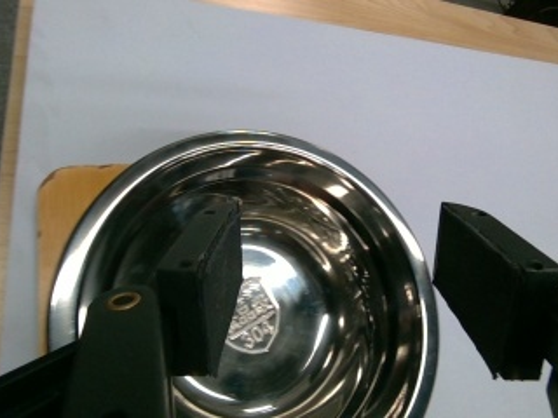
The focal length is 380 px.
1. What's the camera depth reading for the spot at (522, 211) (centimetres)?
26
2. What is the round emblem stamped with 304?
It's shield-shaped, not round.
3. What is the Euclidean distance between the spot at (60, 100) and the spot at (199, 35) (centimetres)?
9
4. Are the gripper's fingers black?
Yes, they're black.
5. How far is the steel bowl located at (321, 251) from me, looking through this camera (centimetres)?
18
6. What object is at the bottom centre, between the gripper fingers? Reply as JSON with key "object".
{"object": "metal bowl"}
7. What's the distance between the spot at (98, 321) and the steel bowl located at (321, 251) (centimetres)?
13
